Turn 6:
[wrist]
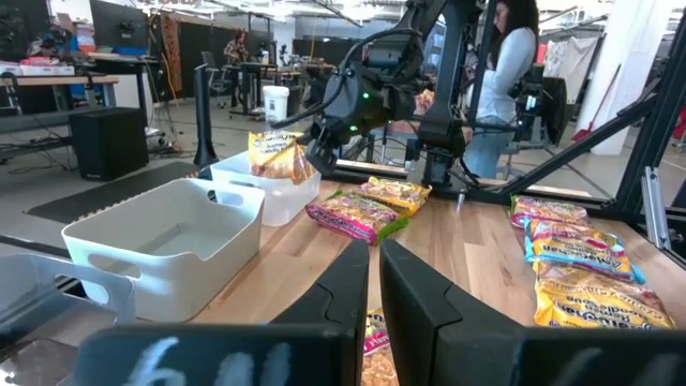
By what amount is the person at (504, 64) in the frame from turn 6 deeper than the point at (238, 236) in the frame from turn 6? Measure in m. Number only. 1.191
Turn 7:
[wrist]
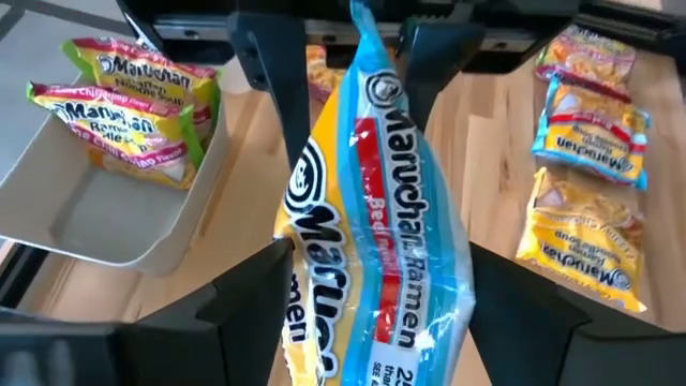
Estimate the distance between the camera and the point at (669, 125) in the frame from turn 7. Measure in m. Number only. 0.484
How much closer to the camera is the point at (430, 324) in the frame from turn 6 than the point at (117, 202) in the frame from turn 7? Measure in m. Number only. 0.302
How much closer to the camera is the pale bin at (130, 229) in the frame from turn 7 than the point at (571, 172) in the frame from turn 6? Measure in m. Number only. 3.319
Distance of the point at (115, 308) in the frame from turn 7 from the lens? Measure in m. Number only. 0.328
